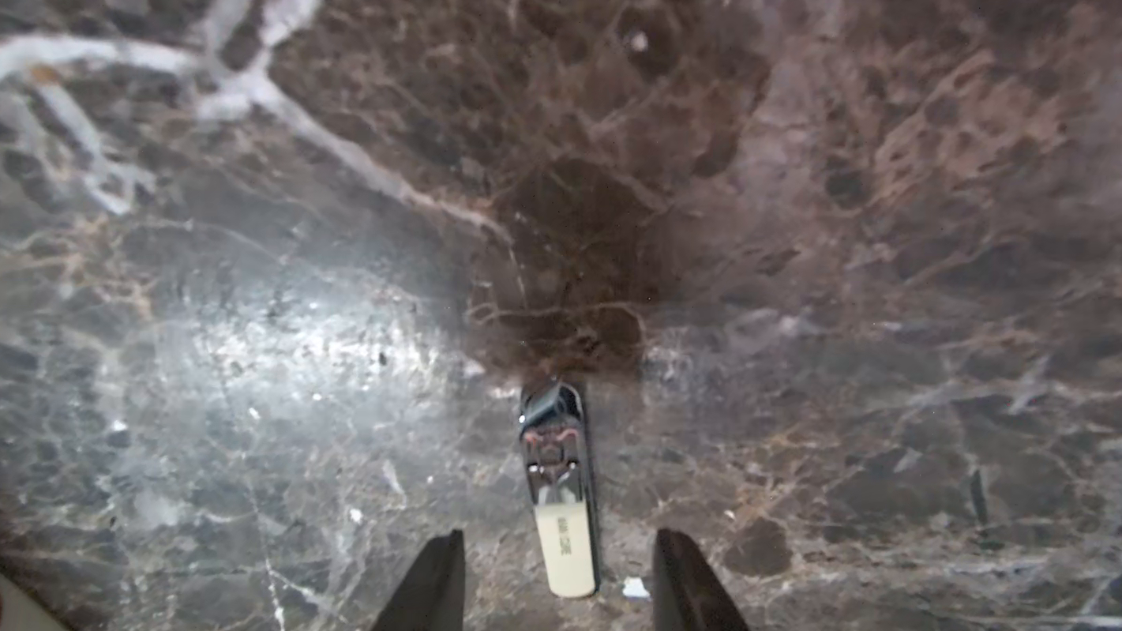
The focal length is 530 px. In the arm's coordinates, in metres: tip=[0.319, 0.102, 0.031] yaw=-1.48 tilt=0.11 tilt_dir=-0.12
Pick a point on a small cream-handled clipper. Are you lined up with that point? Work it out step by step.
Small cream-handled clipper: pixel (560, 498)
Spot straight below the gripper: (553, 519)
Gap right in the image ≈ 0.002 m
Gap up in the image ≈ 0.006 m
Image right, in the arm's axes = (cos(yaw), sin(yaw)) = (cos(-1.48), sin(-1.48)) = (0.091, -0.996)
Image up, in the arm's axes = (-sin(yaw), cos(yaw)) = (0.996, 0.091)
Move = gap right × image right + gap up × image up = 0.002 × (0.091, -0.996) + 0.006 × (0.996, 0.091) = (0.006, -0.001) m
Goal = tip + move = (0.319, 0.102) + (0.006, -0.001) = (0.325, 0.101) m
Length of the move = √(0.006² + (-0.001)²) = 0.006 m
Lined up (within 0.02 m)? 0.006 < 0.02, so yes
